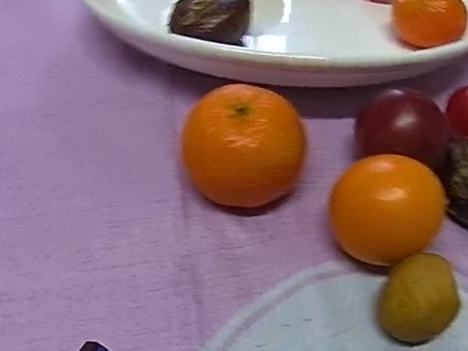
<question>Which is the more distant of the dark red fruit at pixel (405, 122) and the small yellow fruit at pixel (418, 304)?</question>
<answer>The dark red fruit</answer>
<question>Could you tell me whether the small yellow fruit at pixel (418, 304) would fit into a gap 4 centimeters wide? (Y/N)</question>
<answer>Y</answer>
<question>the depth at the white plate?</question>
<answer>About 25.1 centimeters</answer>
